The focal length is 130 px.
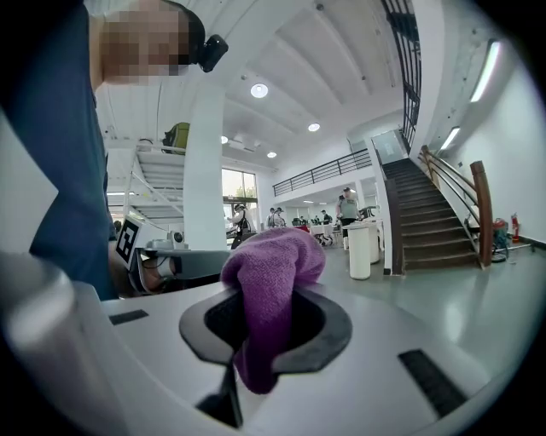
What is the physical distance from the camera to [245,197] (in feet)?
24.596

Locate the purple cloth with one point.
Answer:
(271, 267)

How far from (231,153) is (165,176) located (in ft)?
19.571

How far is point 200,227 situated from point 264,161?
7.805 meters

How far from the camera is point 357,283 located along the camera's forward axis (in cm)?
139.1

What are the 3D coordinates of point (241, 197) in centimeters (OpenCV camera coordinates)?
(-173.6, -96.7, 733.2)

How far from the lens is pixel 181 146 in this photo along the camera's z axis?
0.889m

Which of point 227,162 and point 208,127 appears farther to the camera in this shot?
point 227,162

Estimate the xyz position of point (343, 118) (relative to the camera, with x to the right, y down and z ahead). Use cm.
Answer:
(343.6, -455.6, 479.6)

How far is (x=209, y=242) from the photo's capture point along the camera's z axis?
2.556 feet

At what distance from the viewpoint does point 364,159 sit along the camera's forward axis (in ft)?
15.456

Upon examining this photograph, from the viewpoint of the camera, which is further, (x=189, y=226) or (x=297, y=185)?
(x=297, y=185)

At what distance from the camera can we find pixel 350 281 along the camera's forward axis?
148.2 centimetres

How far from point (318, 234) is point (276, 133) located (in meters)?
5.102

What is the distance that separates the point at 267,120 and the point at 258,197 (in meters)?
4.280

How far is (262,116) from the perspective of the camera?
15.039ft

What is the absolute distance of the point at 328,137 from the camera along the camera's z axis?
5.749m

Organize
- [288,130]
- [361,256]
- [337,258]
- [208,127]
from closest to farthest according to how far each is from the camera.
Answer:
[208,127] < [361,256] < [337,258] < [288,130]
